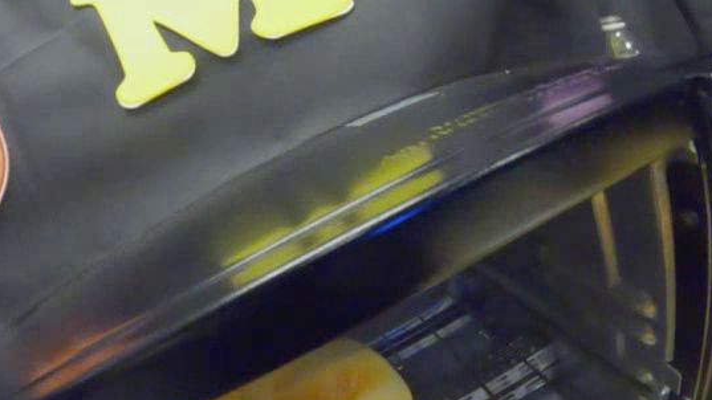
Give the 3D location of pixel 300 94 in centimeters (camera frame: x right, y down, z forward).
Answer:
(-7.4, -16.5, 56.0)

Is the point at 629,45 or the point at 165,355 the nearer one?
the point at 165,355

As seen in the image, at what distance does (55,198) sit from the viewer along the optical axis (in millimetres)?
465

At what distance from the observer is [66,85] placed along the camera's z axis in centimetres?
47.2

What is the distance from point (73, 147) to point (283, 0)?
1.210 feet

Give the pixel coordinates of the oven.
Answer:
(438,236)

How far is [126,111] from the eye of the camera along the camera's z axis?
0.510 m

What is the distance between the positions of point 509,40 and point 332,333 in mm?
671

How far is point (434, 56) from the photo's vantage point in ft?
1.924

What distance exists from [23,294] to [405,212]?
2.006 feet

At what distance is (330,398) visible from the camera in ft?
0.311

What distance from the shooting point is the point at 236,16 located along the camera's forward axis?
543 millimetres

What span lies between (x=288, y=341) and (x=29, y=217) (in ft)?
1.879

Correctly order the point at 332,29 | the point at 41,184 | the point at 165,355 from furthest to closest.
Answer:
the point at 332,29 → the point at 41,184 → the point at 165,355

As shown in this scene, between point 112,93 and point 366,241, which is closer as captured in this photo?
point 366,241

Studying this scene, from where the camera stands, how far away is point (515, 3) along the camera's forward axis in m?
0.603

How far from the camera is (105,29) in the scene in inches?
19.55

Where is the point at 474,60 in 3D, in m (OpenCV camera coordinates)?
(0.173, -0.248, 0.596)
